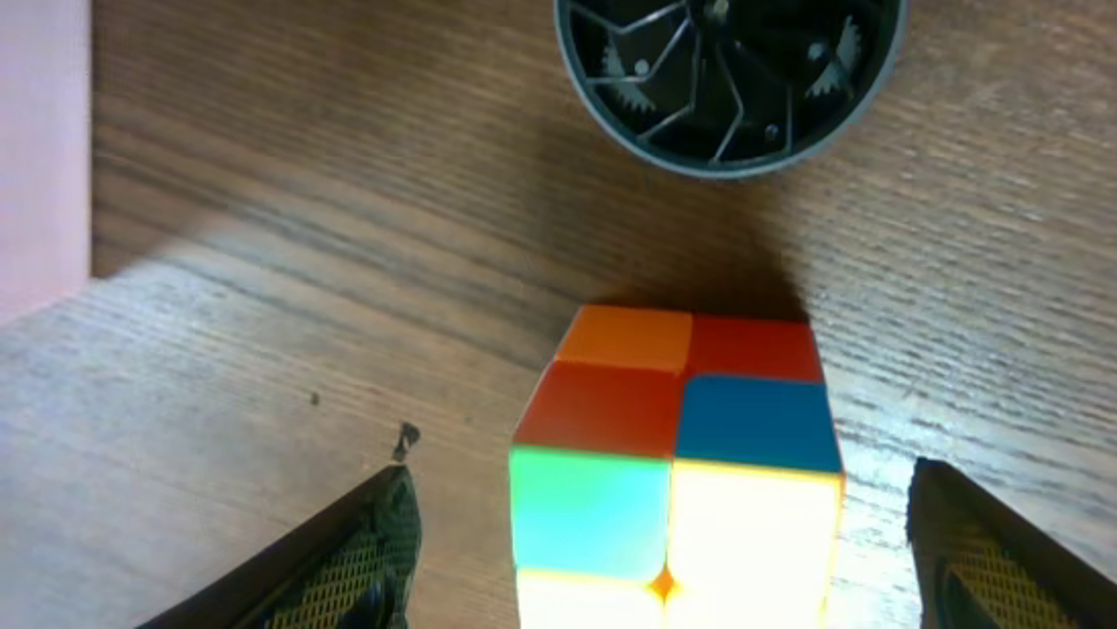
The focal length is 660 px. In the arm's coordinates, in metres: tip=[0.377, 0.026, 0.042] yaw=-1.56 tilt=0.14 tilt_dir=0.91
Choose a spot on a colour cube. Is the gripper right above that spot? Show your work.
Colour cube: pixel (680, 475)
Going straight down, the gripper lands at: (647, 478)
Offset right in the picture ~ 0.005 m
Offset up in the picture ~ 0.001 m
Picture right, in the arm's axes = (cos(yaw), sin(yaw)) = (cos(-1.56), sin(-1.56)) = (0.011, -1.000)
Picture up, in the arm's axes = (-sin(yaw), cos(yaw)) = (1.000, 0.011)
Move = offset right * picture right + offset up * picture up = 0.005 * (0.011, -1.000) + 0.001 * (1.000, 0.011) = (0.001, -0.005) m
New position = tip + move = (0.377, 0.026) + (0.001, -0.005) = (0.378, 0.021) m
Distance to move = sqrt(0.001**2 + (-0.005)**2) = 0.005 m
Lined up (within 0.02 m)? 0.005 < 0.02, so yes
